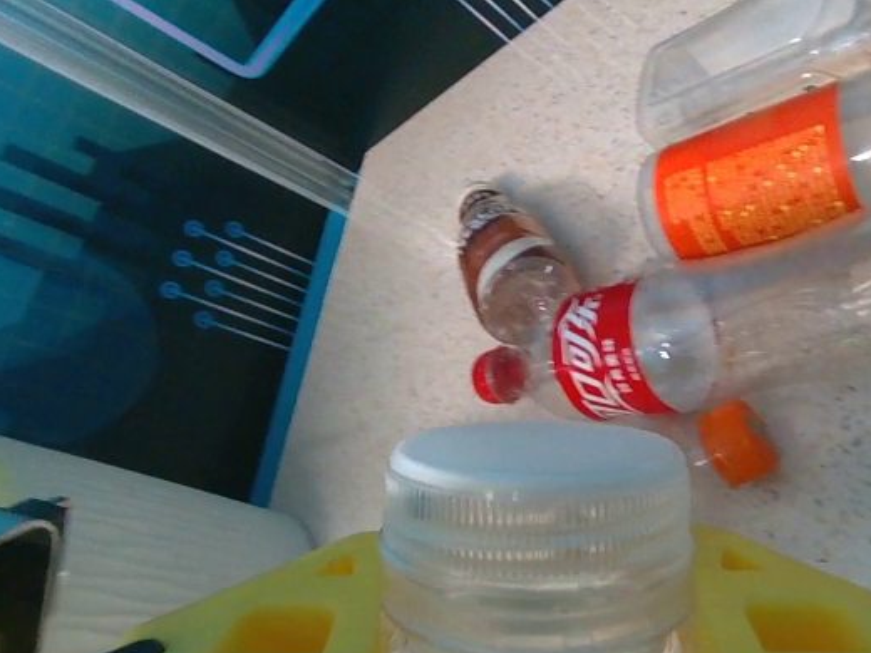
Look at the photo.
After a horizontal mirror of the image, is the orange-labelled bottle at (778,169) found to the right or left of the brown-labelled bottle at (518,262)? Answer: left
Split the photo with one vertical cut so the brown-labelled bottle at (518,262) and the orange cap at (736,442) land in different parts: is the orange cap at (736,442) in the left or right part? Answer: right
Is it false that the orange cap at (736,442) sits left of the photo's centre? Answer: yes
Sorting by position in the frame with the highest in the image listed first, which of the orange-labelled bottle at (778,169) or the orange cap at (736,442) comes first? Answer: the orange-labelled bottle
